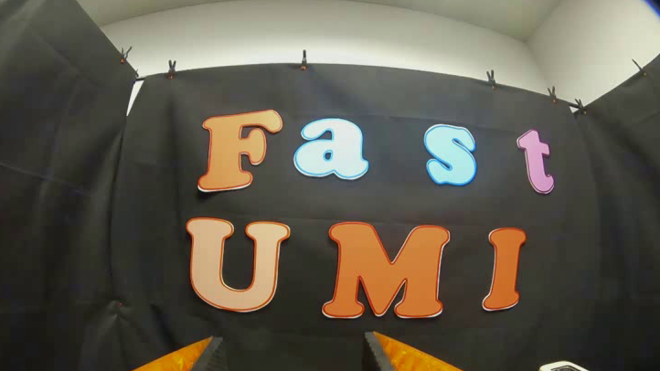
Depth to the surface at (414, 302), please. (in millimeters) 710
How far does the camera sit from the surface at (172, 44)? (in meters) 1.918
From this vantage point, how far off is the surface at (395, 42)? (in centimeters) 189.4
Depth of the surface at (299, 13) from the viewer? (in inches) 78.6
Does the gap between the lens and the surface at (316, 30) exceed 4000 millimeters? No
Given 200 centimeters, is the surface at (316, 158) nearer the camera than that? Yes
